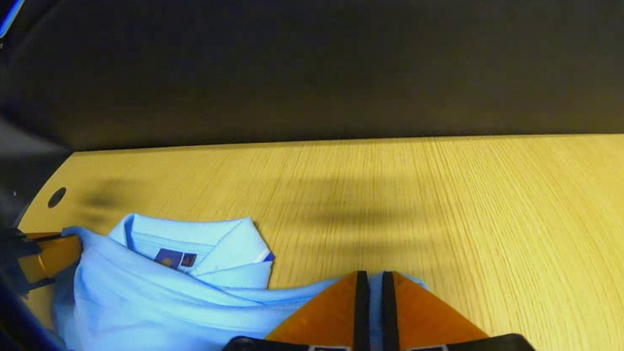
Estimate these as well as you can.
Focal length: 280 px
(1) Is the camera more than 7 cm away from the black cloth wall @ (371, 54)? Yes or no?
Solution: yes
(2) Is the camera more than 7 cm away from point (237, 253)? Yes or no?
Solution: yes
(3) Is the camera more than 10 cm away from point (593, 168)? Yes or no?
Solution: yes
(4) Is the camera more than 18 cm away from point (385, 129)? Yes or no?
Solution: yes
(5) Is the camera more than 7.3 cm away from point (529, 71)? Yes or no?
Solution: yes
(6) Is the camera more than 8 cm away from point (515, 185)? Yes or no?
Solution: yes
